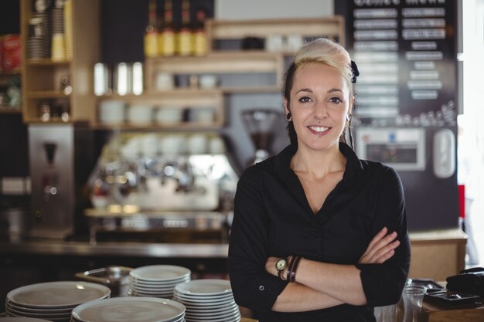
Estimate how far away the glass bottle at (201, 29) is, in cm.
441.4
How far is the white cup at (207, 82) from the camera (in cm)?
446.1
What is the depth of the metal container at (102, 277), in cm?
197.2
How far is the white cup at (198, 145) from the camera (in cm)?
437.9
